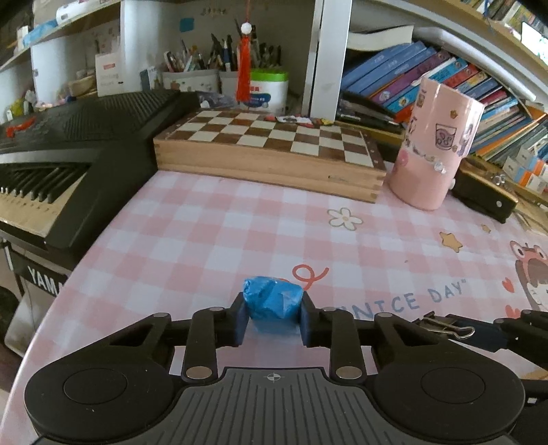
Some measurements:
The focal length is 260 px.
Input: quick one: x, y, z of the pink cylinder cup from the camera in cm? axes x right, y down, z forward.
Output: 18.9, -13.0, 21.5
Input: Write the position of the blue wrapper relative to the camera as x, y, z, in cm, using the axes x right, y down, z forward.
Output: -0.2, 3.2, 12.7
